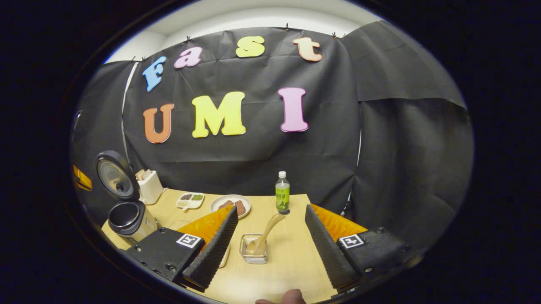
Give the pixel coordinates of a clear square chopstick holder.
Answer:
(255, 250)

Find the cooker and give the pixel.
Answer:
(127, 219)

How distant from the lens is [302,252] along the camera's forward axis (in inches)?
13.37

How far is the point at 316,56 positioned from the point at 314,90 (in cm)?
36.1

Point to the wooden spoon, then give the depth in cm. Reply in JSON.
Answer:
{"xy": [271, 226], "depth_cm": 34.1}

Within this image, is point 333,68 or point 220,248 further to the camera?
point 333,68

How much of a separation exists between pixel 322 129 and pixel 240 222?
75.6 cm

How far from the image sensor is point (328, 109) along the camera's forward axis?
785 mm

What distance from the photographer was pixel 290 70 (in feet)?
2.41

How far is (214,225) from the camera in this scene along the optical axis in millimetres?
96

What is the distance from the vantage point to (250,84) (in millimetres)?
755

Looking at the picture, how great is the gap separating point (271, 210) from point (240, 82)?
86.5 centimetres

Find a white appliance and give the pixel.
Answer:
[148,185]

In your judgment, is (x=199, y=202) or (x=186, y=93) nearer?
(x=199, y=202)

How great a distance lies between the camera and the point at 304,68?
0.73m

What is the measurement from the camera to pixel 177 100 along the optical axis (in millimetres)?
696

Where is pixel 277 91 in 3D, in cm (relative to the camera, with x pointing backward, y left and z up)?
(-77.0, -4.0, 44.8)

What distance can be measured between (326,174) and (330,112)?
470mm

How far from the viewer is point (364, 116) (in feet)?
2.38

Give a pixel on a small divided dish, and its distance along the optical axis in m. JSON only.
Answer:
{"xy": [190, 200], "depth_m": 0.628}

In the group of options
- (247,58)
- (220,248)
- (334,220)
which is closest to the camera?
(220,248)

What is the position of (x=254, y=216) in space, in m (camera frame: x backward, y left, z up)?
(-0.560, 0.077, -0.320)

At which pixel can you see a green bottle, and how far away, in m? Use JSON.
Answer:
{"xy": [282, 191], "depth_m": 0.563}
